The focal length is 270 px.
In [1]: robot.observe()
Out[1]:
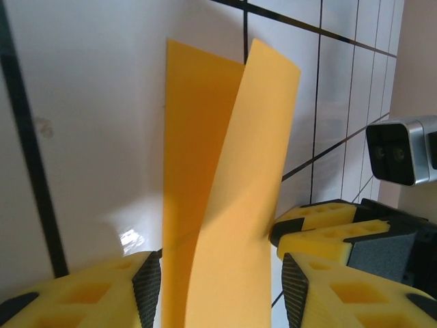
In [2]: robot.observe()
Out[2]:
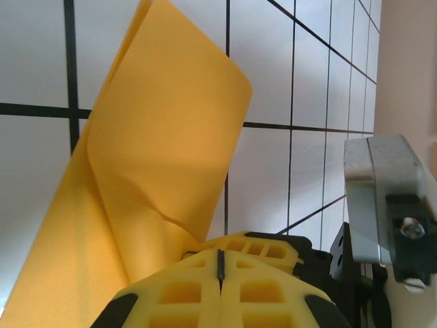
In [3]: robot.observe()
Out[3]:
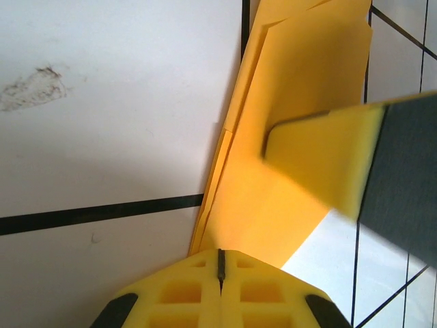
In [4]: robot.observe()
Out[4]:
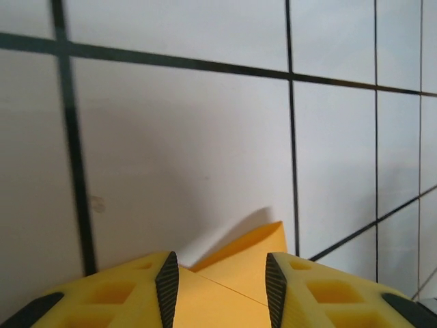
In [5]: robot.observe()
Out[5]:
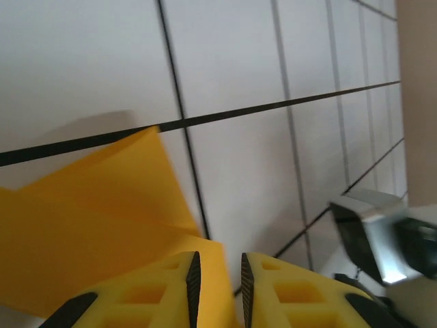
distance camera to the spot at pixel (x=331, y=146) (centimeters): 25.3
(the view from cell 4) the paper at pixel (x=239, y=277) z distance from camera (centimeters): 11.4
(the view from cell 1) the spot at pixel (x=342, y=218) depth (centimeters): 19.0
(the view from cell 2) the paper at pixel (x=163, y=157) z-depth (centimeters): 14.4
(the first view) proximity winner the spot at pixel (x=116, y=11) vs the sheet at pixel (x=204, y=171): spot at pixel (x=116, y=11)
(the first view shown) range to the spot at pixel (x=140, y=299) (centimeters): 7.5
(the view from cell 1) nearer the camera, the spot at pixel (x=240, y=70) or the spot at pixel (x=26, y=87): spot at pixel (x=26, y=87)
